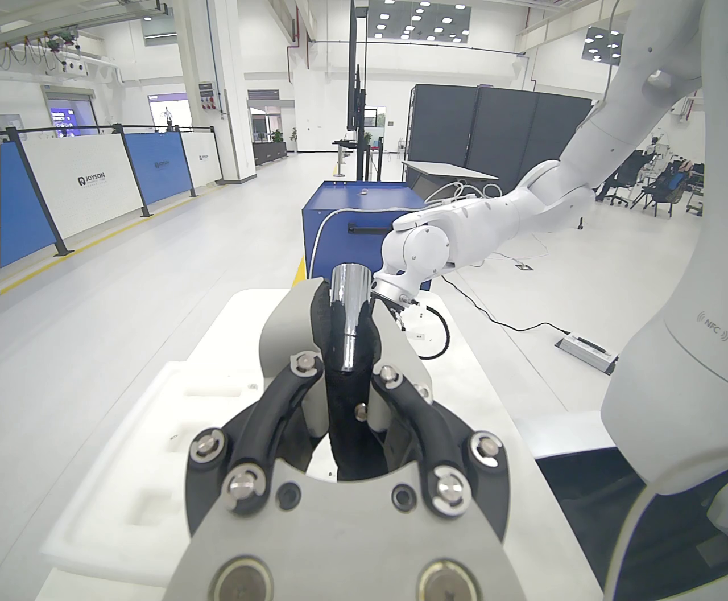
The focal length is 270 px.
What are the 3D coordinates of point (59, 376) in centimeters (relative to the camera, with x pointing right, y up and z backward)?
(-145.4, -35.5, -126.8)

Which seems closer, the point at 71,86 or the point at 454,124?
the point at 454,124

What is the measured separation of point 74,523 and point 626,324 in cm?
262.1

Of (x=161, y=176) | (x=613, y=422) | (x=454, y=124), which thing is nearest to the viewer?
(x=613, y=422)

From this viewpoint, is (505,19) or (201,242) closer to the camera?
(201,242)

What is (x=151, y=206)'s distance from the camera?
422.6 centimetres

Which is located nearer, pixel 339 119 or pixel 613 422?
pixel 613 422

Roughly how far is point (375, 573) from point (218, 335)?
0.650 metres

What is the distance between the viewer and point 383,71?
5.834 m

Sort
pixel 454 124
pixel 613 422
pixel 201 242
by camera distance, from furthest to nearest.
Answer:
pixel 454 124, pixel 201 242, pixel 613 422

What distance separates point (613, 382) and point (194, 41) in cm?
663.4

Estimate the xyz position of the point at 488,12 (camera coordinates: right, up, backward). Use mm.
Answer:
(3069, 6416, -5395)

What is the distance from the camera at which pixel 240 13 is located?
17.463 feet

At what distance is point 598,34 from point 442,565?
28.437ft

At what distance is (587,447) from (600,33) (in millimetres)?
8232

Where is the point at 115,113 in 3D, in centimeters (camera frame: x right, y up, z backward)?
(-456.6, 377.5, -493.5)

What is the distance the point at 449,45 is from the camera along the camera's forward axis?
564.4cm

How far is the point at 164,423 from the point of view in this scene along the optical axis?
0.384m

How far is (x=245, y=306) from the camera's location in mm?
729

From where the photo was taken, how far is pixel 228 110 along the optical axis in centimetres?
495.8

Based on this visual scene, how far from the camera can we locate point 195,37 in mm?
4159

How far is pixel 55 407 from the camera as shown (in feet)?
3.651

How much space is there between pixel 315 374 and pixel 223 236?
3.372 m
